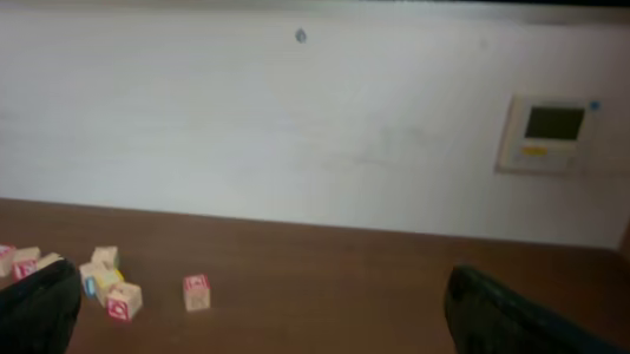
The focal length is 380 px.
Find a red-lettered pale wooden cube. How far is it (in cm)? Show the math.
Location: (197, 292)
Endpoints: (197, 275), (197, 309)
Apparent size = 309 - 275 = 34 px
Actual size: about 4.2 cm
Depth = focal length * actual size / apparent size = 380 * 4.2 / 34 = 46.9 cm
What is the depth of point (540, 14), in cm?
55.8
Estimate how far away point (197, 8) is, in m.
0.605
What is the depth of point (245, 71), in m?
0.629
